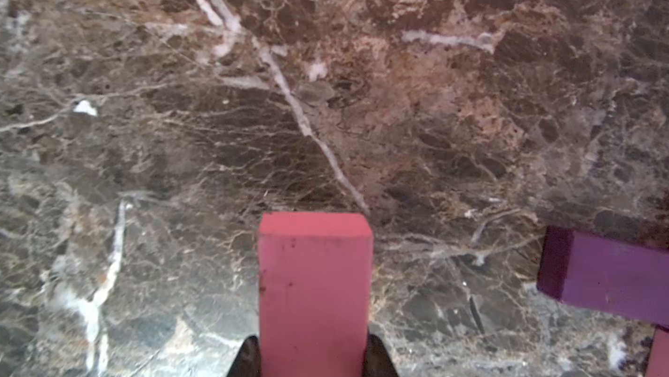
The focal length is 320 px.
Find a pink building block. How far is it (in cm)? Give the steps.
Pixel: (314, 270)
Edges: (258, 327), (368, 327)
Size in the image = 368 − 258 = 110 px
Real size ≈ 2.9 cm
Depth = focal length × real size / size in the image = 320 × 2.9 / 110 = 8.4 cm
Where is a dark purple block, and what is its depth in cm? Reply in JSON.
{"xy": [622, 279], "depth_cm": 13.3}
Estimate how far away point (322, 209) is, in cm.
14.2
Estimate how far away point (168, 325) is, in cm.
14.0
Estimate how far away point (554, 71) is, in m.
0.14
